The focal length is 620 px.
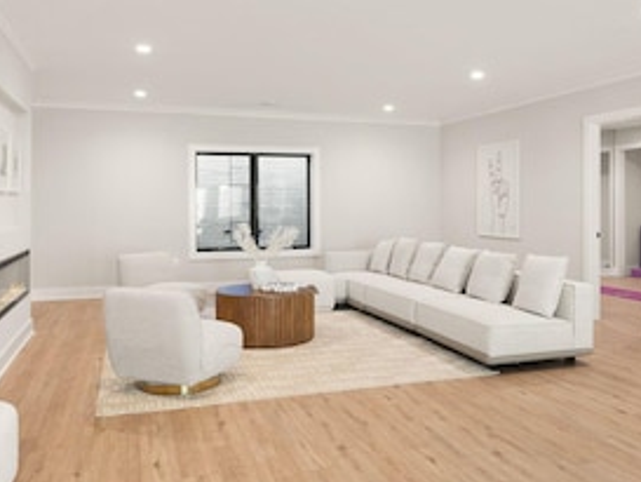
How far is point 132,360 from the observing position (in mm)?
4086

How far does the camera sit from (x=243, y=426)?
3.61m

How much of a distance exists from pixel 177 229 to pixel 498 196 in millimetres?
4397

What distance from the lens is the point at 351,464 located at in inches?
122

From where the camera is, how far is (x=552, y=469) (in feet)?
9.93

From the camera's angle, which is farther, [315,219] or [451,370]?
[315,219]

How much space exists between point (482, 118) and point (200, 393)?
605cm

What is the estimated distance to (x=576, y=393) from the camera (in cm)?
420

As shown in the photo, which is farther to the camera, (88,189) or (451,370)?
(88,189)

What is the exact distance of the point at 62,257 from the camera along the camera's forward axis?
8082 mm

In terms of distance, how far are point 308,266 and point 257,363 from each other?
166 inches

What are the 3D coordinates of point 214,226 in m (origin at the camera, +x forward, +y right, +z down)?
(8.82, -1.50, -0.23)

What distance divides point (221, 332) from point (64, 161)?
4.81m

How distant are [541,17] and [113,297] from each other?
3548 millimetres

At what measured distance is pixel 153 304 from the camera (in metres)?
3.93

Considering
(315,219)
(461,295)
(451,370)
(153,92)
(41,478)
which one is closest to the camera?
(41,478)

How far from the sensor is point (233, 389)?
4.32m

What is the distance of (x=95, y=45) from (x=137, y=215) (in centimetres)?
346

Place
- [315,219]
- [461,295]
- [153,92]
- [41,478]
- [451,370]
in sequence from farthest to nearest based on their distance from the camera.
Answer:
[315,219]
[153,92]
[461,295]
[451,370]
[41,478]

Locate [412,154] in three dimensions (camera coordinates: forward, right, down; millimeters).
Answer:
(9608, 1438, -1391)

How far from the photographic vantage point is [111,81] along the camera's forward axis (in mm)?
6640

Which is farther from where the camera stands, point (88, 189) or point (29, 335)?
point (88, 189)

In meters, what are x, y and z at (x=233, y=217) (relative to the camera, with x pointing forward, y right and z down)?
(8.92, -1.25, -0.37)
